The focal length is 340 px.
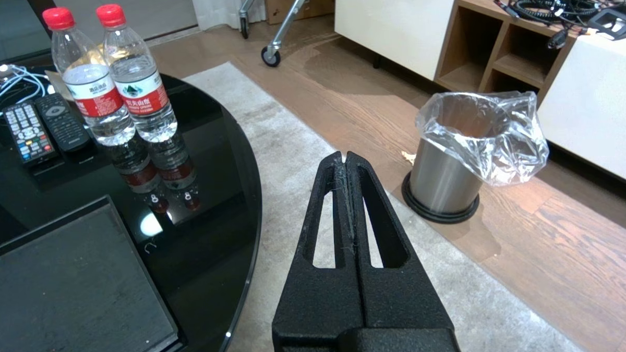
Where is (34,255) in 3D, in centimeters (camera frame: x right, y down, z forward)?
(-35.6, 10.2, 43.0)

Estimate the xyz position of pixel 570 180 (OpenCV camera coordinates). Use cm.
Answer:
(83.8, 1.4, 108.8)

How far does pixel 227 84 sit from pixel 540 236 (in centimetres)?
133.9

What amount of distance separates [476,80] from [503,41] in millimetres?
218

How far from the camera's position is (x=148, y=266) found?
41.3cm

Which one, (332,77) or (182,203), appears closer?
(182,203)

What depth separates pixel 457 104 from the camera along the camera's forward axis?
93.4 cm

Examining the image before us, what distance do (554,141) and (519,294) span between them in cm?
51.9

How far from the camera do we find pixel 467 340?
75.9 centimetres

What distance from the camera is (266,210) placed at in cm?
103.5

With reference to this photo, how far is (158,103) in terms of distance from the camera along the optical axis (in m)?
0.507

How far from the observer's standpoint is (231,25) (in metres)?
2.012

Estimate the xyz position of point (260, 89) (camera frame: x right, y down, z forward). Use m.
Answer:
(-0.236, -0.384, 1.524)

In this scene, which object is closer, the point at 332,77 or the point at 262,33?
the point at 332,77

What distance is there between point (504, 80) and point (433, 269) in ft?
2.489

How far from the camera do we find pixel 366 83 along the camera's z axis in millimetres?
1534

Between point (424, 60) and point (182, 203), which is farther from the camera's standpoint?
point (424, 60)

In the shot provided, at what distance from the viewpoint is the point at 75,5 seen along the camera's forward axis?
1.567 metres

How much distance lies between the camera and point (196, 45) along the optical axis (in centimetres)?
186.4

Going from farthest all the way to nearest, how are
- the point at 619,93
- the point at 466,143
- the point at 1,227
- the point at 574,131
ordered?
the point at 574,131 → the point at 619,93 → the point at 466,143 → the point at 1,227

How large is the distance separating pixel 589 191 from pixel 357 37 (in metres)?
1.086

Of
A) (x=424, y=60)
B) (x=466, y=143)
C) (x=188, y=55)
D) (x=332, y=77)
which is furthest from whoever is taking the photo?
(x=188, y=55)

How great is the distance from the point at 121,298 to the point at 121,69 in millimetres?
295
